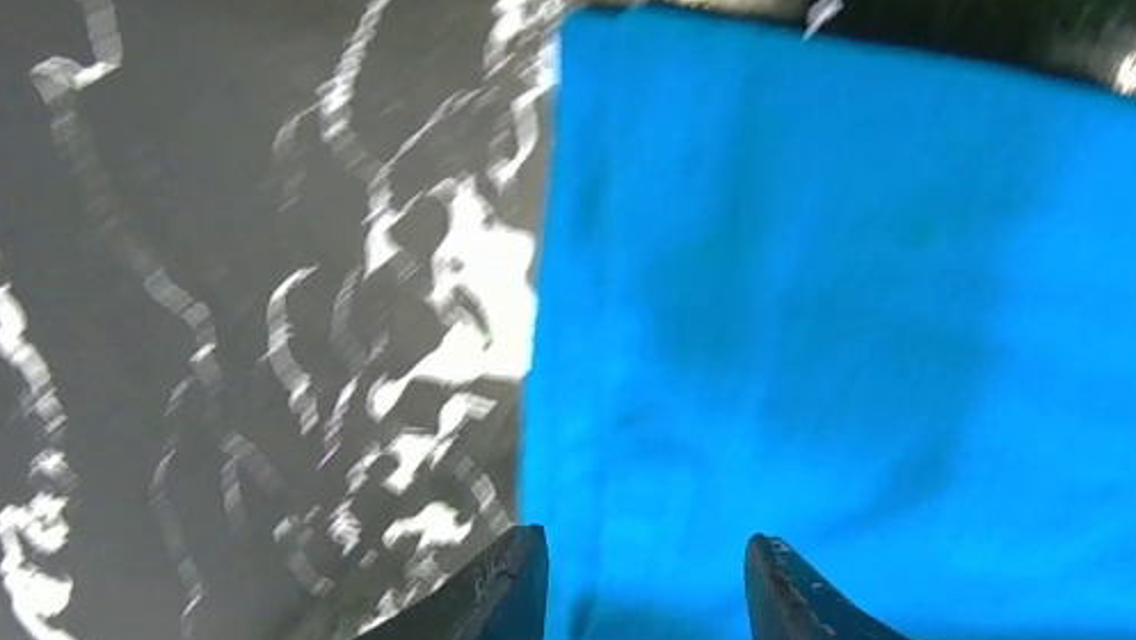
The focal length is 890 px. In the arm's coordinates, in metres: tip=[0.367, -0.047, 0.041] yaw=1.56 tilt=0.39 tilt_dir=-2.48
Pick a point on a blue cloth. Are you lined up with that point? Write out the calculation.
Blue cloth: at (1027, 344)
Where the gripper would land: (689, 453)
Offset right in the image ≈ 0.057 m
Offset up in the image ≈ 0.033 m
Image right, in the arm's axes = (cos(yaw), sin(yaw)) = (cos(1.56), sin(1.56)) = (0.011, 1.000)
Image up, in the arm's axes = (-sin(yaw), cos(yaw)) = (-1.000, 0.011)
Move = offset right × image right + offset up × image up = 0.057 × (0.011, 1.000) + 0.033 × (-1.000, 0.011) = (-0.032, 0.057) m
Goal = tip + move = (0.367, -0.047) + (-0.032, 0.057) = (0.335, 0.010) m
Distance to move = √((-0.032)² + 0.057²) = 0.065 m
Lined up (within 0.02 m)? 0.065 ≥ 0.02, so no
